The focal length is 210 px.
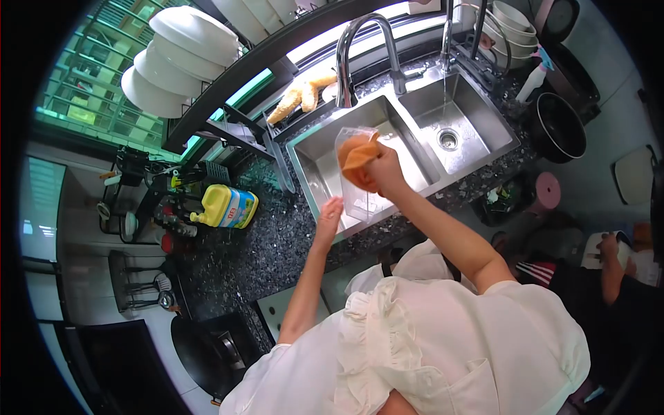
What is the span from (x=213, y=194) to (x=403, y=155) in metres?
0.74

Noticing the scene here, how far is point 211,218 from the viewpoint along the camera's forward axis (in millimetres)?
622

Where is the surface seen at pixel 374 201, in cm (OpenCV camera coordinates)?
(8.6, -3.4, 61.5)

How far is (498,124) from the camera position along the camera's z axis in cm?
57.5

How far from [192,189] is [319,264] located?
25.68 inches

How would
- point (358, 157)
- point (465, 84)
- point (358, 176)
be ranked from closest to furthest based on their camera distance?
point (358, 157), point (358, 176), point (465, 84)

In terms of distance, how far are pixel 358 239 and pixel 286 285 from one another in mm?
323

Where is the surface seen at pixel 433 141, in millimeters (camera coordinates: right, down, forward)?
(381, -313, 823)

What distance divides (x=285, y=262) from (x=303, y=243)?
0.339 ft

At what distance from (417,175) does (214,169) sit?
2.629 ft

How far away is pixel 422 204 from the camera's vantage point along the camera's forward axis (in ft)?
1.17

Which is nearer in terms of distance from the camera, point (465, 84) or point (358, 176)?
point (358, 176)

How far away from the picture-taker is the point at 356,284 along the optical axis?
530 mm

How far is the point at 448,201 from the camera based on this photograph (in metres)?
0.59

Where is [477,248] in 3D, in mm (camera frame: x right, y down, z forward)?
(228, 60, 310)

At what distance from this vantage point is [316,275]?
19.04 inches

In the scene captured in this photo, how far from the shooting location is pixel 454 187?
0.59 meters

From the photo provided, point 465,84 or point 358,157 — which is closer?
point 358,157

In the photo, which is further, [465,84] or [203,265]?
[203,265]

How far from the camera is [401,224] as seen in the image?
2.090 feet

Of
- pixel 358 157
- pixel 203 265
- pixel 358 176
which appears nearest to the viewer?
pixel 358 157

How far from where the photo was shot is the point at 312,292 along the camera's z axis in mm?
460

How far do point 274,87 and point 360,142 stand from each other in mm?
533
